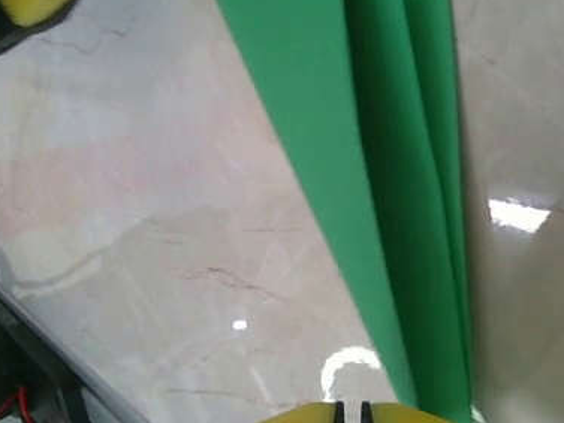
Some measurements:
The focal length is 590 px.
**what depth is the point at [434, 224] at
Give it in centimetres. Leave out the unit.**
9.4

**From the camera, how far is the point at [12, 416]? Give it in centimetres. Leave out the unit.**
39.0

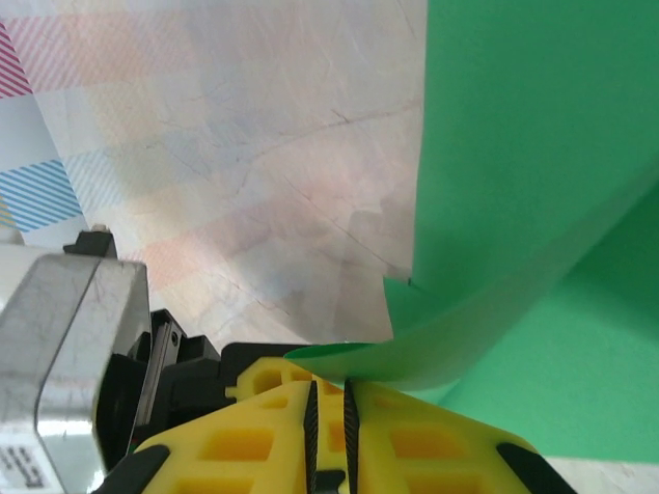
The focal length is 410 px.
**what depth is the point at [572, 250] at
Give it in centimetres. Leave out the unit.**
9.0

**From the camera, how far is the point at [195, 116]? Give it in centimetres. Leave out the unit.**
20.3

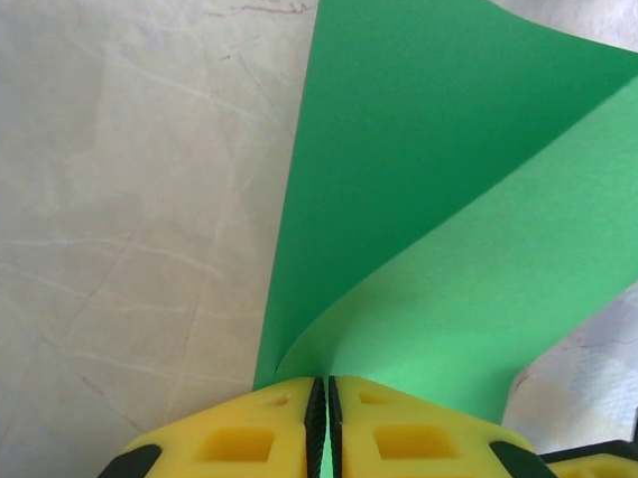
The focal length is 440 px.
**what depth is the point at [558, 359] at
Give it in centimetres. Leave out the unit.**
16.9

**From the camera, how far is the point at [530, 384]? Give it in centimetres. Leave out the unit.**
16.0

